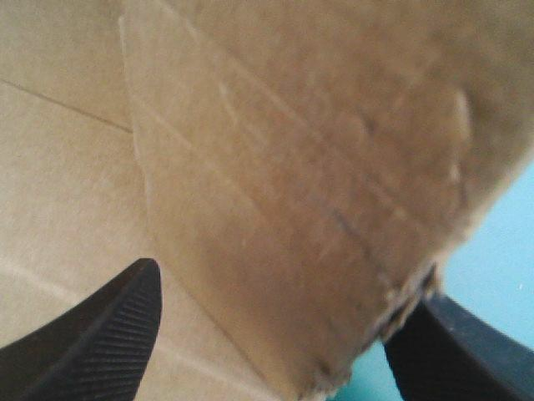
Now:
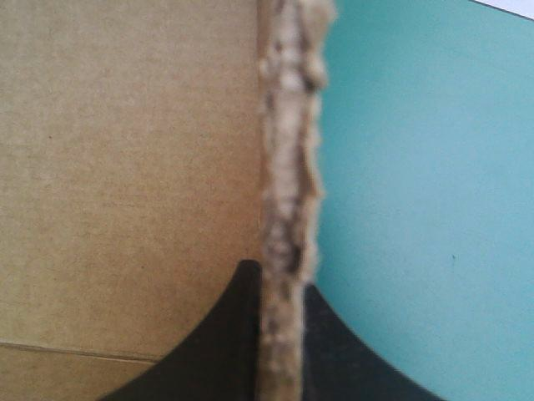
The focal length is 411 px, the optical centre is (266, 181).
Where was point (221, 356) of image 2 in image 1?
on the gripper
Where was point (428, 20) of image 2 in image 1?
out of view
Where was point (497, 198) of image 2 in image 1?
out of view
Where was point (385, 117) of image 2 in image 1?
out of view
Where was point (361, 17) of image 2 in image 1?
out of view
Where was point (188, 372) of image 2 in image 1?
on the gripper
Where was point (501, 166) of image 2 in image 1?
out of view
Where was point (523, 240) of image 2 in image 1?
out of view
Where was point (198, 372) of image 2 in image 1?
on the gripper
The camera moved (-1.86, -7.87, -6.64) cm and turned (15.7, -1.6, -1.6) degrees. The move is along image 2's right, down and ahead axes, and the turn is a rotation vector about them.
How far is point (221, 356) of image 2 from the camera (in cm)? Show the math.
Match in image 1: it moves with the camera, so can't triangulate
Estimated depth ≈ 7.2 cm
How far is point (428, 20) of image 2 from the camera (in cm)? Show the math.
Match in image 1: out of view, so can't triangulate
Estimated depth ≈ 37.0 cm
